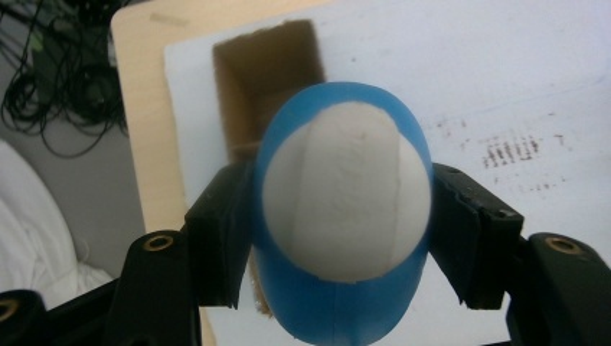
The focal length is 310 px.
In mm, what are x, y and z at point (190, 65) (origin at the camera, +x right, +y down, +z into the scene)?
(-174, -163, 471)

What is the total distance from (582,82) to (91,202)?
146.9 centimetres

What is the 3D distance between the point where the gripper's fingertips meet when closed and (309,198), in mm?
40

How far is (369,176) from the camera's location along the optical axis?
0.239ft

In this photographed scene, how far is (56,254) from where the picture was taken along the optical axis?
3.853 feet

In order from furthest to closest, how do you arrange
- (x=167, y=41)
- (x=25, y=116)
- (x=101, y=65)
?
(x=25, y=116) → (x=101, y=65) → (x=167, y=41)

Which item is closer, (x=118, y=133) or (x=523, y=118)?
(x=523, y=118)

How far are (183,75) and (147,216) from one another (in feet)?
0.732

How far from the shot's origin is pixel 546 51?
0.415m

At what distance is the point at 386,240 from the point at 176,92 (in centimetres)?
47.3

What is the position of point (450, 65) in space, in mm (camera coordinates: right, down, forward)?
(198, -148, 426)

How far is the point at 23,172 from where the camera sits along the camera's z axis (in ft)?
4.046

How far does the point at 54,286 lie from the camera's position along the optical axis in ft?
3.797

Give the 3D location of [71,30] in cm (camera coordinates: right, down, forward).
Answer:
(-90.6, -55.0, 119.9)

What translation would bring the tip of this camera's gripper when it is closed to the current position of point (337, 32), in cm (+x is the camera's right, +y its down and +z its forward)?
(3.6, -20.8, 33.0)

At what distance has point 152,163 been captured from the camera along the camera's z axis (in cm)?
48.2

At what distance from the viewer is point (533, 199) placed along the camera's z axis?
16.00 inches

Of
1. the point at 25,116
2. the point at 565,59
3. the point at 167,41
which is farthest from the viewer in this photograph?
the point at 25,116

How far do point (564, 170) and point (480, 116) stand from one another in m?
0.127

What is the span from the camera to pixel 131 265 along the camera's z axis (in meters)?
0.063

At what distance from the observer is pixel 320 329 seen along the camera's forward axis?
3.57 inches

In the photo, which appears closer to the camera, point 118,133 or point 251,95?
point 251,95

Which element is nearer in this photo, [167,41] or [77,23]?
[167,41]

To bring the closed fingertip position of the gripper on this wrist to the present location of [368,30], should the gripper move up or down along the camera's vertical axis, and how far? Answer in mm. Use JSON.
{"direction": "up", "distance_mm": 208}

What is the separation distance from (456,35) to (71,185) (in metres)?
1.413

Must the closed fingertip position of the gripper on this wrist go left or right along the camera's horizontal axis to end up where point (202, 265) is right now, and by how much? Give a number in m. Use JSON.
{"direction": "left", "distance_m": 0.034}

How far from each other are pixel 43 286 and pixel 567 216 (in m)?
1.561
